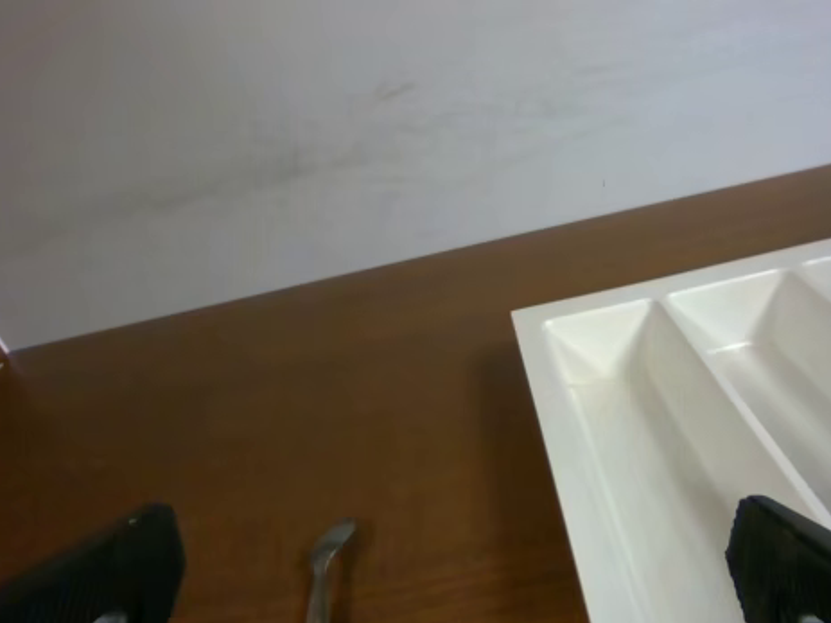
[request] Guess how far the spoon at (340, 532) is from the lens.
[reply] 32.0 cm.
[request] Which way and how far, horizontally and vertically, to line the fingers up with the spoon at (340, 532)?
[reply] Left 6.6 cm and down 17.1 cm.
